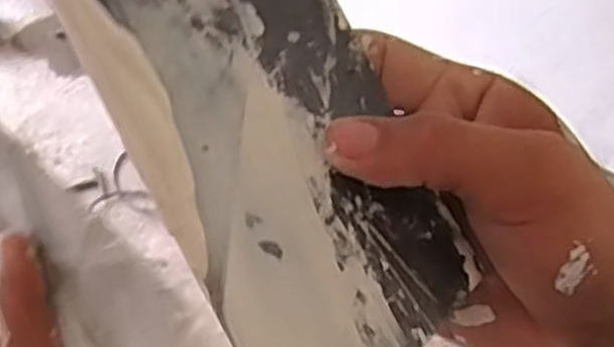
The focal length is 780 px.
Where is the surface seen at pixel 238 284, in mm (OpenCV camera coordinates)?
(-18, 30, 205)

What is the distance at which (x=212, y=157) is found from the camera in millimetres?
219

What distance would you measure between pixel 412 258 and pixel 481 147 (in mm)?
42

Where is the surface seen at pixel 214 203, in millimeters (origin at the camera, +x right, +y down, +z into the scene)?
(-25, 8, 212)

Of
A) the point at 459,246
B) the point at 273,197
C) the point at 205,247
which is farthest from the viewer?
the point at 459,246

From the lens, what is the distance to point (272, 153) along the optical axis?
231 millimetres

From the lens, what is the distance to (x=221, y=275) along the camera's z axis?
203mm

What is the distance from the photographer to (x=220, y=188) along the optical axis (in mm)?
215

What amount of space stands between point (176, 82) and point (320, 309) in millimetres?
76

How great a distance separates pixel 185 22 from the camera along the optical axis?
0.761 feet

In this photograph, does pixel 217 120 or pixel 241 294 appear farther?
pixel 217 120

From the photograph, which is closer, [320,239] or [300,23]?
[320,239]

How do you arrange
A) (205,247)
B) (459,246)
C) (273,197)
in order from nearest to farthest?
(205,247) < (273,197) < (459,246)

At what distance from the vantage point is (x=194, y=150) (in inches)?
8.49

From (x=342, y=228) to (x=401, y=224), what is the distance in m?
0.02

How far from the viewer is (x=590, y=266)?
0.770ft

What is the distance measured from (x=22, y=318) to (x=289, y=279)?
116 millimetres

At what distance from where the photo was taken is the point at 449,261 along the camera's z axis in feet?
0.83

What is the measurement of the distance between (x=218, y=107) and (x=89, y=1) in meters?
0.05

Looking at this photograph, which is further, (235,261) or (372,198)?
(372,198)

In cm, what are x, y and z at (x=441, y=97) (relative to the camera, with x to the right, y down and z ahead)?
(4.5, -2.5, 26.4)

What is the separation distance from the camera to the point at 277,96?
241 millimetres

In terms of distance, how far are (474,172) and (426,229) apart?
30 millimetres
